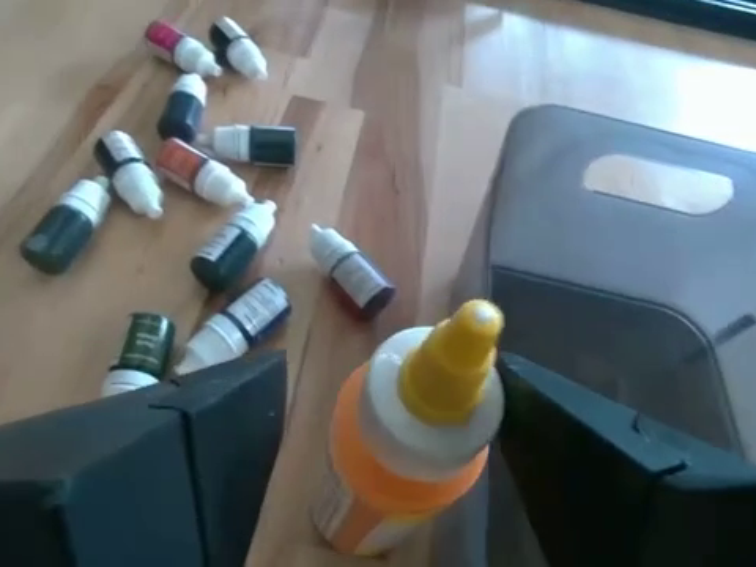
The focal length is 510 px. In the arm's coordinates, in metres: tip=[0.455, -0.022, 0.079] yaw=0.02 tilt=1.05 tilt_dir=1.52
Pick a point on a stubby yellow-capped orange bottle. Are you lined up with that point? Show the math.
Stubby yellow-capped orange bottle: pixel (408, 424)
Where the gripper would land if lowered straight down: (395, 370)
Offset right in the picture ≈ -0.001 m
Offset up in the picture ≈ -0.017 m
Picture right, in the arm's axes = (cos(yaw), sin(yaw)) = (cos(0.02), sin(0.02)) = (1.000, 0.020)
Picture up, in the arm's axes = (-sin(yaw), cos(yaw)) = (-0.020, 1.000)
Move = offset right × picture right + offset up × picture up = -0.001 × (1.000, 0.020) + (-0.017) × (-0.020, 1.000) = (-0.001, -0.017) m
Goal = tip + move = (0.455, -0.022) + (-0.001, -0.017) = (0.454, -0.039) m
Distance to move = √((-0.001)² + (-0.017)²) = 0.017 m
Lined up (within 0.02 m)? 0.017 < 0.02, so yes
